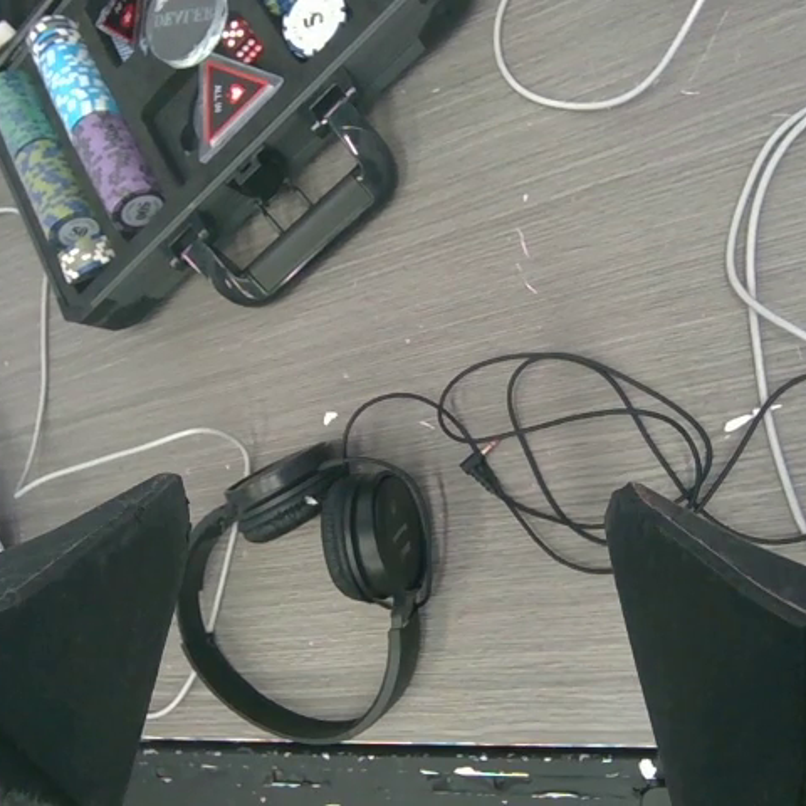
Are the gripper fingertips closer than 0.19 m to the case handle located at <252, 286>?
No.
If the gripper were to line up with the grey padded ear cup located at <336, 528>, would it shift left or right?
left
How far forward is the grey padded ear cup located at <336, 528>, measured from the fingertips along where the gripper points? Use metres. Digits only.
0.104
